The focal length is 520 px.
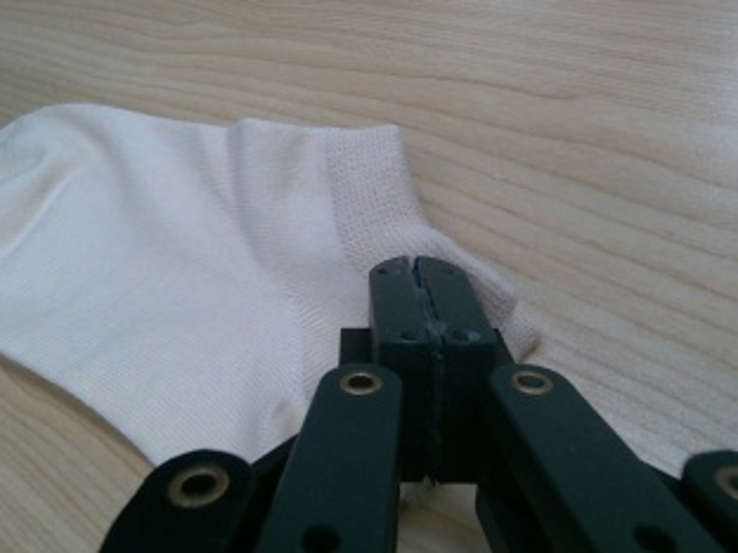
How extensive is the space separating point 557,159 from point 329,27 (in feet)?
0.340

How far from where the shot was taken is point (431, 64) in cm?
16.3

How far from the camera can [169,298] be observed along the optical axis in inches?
4.74

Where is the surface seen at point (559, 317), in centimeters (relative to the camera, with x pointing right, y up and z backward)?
(4.1, -0.9, -11.0)

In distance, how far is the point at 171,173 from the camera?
152 mm

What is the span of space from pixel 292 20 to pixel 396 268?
0.143 metres

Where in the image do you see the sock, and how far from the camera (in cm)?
[157, 275], 12.8 cm

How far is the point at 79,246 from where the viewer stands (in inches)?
5.99

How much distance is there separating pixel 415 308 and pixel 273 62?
136 millimetres

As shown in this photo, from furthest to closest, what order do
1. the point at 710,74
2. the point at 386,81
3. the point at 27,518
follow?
1. the point at 386,81
2. the point at 710,74
3. the point at 27,518

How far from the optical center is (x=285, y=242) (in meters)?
0.113

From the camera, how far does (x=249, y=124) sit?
0.143m

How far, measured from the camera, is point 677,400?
0.315 feet

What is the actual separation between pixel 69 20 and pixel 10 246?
141 mm

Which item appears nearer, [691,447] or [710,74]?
[691,447]

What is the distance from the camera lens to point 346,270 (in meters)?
0.103

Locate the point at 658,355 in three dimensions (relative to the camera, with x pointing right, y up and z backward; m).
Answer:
(0.057, -0.016, -0.101)

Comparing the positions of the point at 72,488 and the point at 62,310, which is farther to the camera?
the point at 62,310
